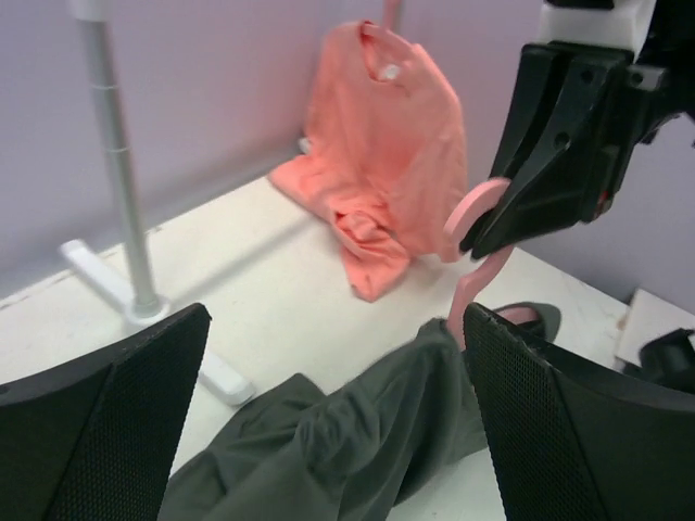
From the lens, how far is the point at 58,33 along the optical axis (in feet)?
1.607

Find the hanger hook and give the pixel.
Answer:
[472,217]

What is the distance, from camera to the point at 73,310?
561 millimetres

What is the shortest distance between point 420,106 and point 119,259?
51.0 centimetres

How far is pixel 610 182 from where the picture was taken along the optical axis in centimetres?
25.4

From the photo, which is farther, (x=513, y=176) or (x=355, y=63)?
(x=355, y=63)

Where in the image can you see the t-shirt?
(358,434)

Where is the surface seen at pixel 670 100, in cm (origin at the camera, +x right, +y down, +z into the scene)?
(20.5, -10.6, 27.1)

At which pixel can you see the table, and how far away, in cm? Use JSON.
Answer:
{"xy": [293, 288], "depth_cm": 65.2}

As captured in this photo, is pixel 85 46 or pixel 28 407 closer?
pixel 28 407

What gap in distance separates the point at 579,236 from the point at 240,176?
0.660 metres

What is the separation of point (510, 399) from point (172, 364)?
9.1 centimetres

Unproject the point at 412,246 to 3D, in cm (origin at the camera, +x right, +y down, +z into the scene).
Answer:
(9.6, -2.8, 70.8)

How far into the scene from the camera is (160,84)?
0.622 metres

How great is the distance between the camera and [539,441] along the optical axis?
9.4 cm

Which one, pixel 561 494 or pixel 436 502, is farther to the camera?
pixel 436 502

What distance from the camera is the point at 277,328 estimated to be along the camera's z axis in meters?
0.591

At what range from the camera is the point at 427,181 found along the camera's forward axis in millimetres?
636

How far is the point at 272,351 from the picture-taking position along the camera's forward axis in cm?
56.2

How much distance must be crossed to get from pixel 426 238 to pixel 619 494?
0.621m
